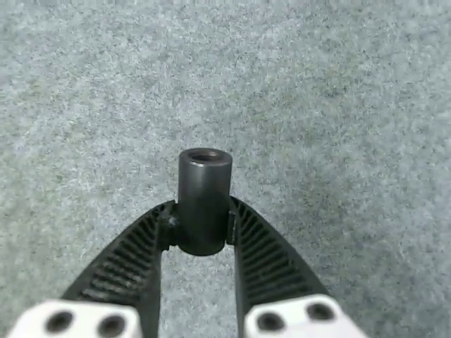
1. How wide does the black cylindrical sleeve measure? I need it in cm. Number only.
1.9
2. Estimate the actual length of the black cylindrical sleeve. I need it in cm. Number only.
4.1
